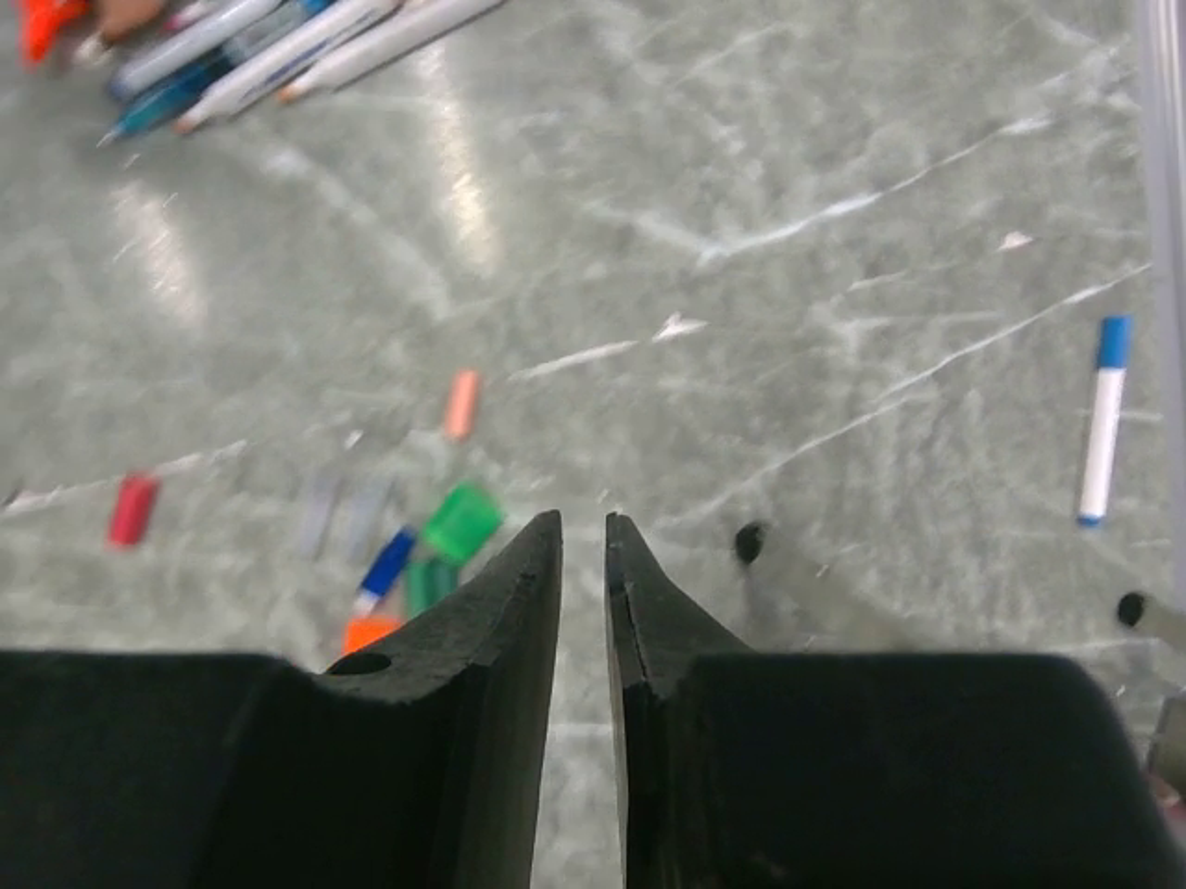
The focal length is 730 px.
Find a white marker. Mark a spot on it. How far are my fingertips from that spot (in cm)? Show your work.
Where the fingertips would meet: pixel (580, 531), depth ≈ 14.9 cm
White marker: pixel (1114, 332), depth ≈ 41.1 cm
Forward = object depth - fingertip depth = 41.1 - 14.9 = 26.2 cm
Right of the fingertips ≈ 29.5 cm
Down from the fingertips ≈ -8.0 cm
Total distance = √(forward² + right² + down²) = √(26.2² + 29.5² + (-8.0)²) = 40.3 cm
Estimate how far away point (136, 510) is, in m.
0.31
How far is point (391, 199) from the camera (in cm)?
31.9
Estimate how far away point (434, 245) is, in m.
0.33
